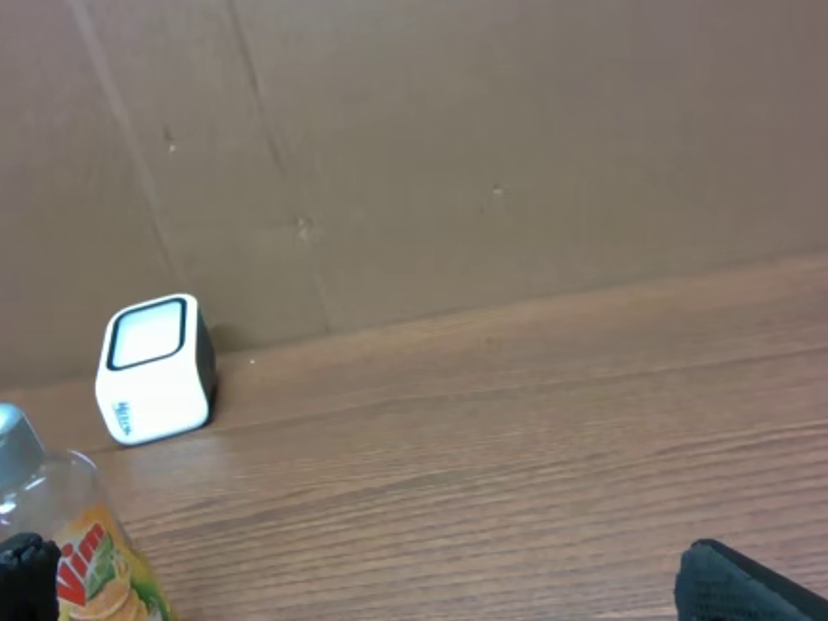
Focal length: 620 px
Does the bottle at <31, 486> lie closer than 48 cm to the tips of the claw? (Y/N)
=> Y.
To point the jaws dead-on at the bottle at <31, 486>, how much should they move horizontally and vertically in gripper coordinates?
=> Left: 14.6 cm / down: 9.0 cm.
